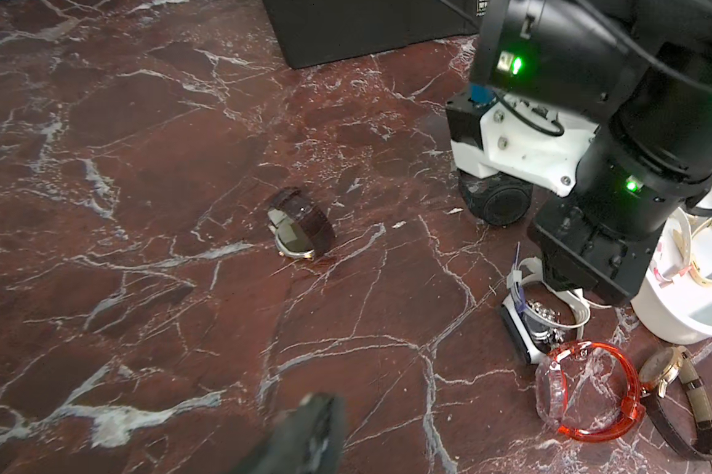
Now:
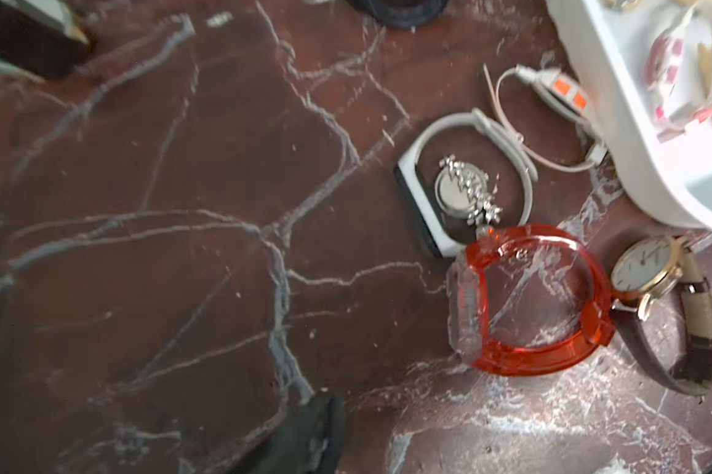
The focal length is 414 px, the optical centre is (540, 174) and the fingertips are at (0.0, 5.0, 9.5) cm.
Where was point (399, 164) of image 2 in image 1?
[504, 303]
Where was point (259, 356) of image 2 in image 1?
[417, 432]
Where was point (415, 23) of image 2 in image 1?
[506, 222]
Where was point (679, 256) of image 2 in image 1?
[678, 357]
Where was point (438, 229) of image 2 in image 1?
[529, 342]
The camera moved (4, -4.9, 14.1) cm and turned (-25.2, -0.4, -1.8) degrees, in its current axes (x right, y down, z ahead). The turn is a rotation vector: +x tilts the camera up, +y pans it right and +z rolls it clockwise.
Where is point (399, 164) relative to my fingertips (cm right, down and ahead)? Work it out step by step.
Same point in image 1: (504, 303)
Lens distortion: small
Corrected for the turn = (504, 303) rotated by (25.2, 0.4, 1.8) degrees = (507, 116)
Shift in x = 507 - 399 = 108 px
Pixels from centre = 507 - 540 = -33 px
Depth = (focal length · move right - pixels from centre · move ahead) / shift = (414 · 4 - (-33) · 14.1) / 108 = (1656 - (-465.3)) / 108 = 2121.3 / 108 = 19.6 cm
Right of the camera = (x - centre x) · depth / focal length = (399 - 540) · 19.6 / 414 = -6.7 cm
Down from the camera = (y - centre y) · depth / focal length = (164 - 174) · 19.6 / 414 = -0.5 cm
From the fingertips = (right, down, depth) - fingertips = (-6.7, -0.5, 19.6) - (0.0, 5.0, 9.5) = (-6.7, -5.5, 10.1) cm
Would closing now pinch that exact spot? no
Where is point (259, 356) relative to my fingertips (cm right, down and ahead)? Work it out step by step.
Same point in image 1: (417, 432)
Lens distortion: small
Corrected for the turn = (417, 432) rotated by (25.2, 0.4, 1.8) degrees = (433, 219)
Shift in x = 433 - 259 = 174 px
Pixels from centre = 433 - 540 = -107 px
Depth = (focal length · move right - pixels from centre · move ahead) / shift = (414 · 4 - (-107) · 14.1) / 174 = (1656 - (-1508.7)) / 174 = 3164.7 / 174 = 18.2 cm
Right of the camera ≈ -12.4 cm
Down from the camera ≈ 7.5 cm
From the fingertips = (right, down, depth) - fingertips = (-12.4, 7.5, 18.2) - (0.0, 5.0, 9.5) = (-12.4, 2.5, 8.7) cm
Would closing now pinch that exact spot? no
